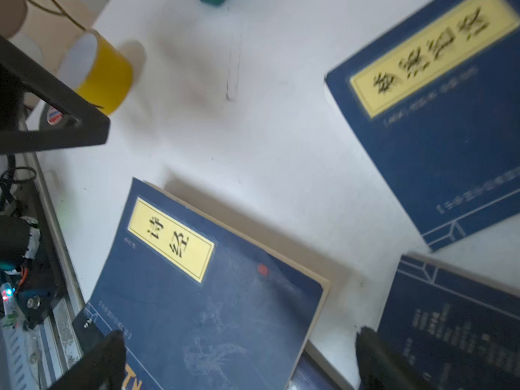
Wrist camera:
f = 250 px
To get the navy book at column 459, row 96 to the yellow label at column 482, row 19, which way does it have to go in the frame: down or up? Answer: up
hey, is the navy book to the right of the gripper right now? Answer: yes
To line up with the yellow label, does the gripper go right or left? Answer: right
